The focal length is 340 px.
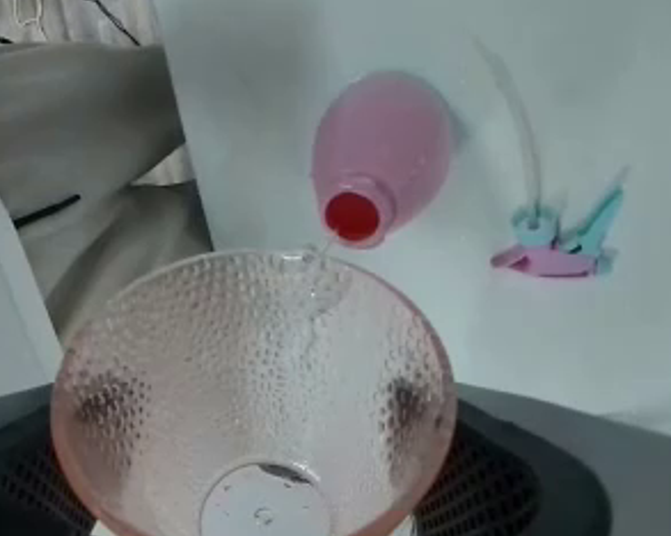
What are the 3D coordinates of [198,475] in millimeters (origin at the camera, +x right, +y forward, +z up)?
(-42, 104, -71)

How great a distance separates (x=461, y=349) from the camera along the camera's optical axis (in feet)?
1.139

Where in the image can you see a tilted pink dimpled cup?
[253, 411]

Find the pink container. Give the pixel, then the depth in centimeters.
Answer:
(385, 140), 14.4 centimeters

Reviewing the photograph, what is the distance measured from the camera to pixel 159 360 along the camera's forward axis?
84 millimetres

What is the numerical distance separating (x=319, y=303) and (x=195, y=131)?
259 millimetres

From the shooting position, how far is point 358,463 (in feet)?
0.329

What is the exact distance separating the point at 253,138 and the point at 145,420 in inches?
9.63

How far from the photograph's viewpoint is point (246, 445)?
0.363ft

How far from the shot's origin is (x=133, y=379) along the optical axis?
7.8 centimetres

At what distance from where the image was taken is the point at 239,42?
0.228m

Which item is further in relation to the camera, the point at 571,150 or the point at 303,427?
the point at 571,150

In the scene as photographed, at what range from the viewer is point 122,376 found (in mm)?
75

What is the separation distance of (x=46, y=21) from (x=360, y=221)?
1.760m

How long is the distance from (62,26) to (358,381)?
1.701 meters

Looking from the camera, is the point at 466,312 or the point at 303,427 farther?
the point at 466,312

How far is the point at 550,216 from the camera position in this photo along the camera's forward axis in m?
0.246

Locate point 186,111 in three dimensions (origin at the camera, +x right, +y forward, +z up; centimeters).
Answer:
(-13.1, 27.1, 14.1)

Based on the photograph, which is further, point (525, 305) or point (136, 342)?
point (525, 305)
